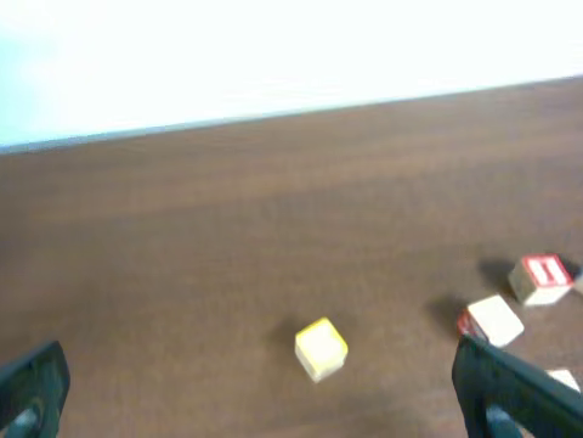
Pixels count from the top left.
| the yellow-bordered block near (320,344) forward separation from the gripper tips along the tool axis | 15.6 cm |
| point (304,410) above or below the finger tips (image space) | Below |
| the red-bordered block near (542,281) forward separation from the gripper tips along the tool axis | 19.7 cm |
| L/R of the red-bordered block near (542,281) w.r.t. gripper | Right |
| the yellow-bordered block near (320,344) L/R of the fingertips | Right |
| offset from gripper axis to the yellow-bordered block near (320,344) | Right 4.3 cm and down 14.4 cm |
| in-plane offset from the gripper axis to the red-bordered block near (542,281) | Right 23.0 cm and down 11.5 cm |
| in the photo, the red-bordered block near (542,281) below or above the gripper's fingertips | Above |
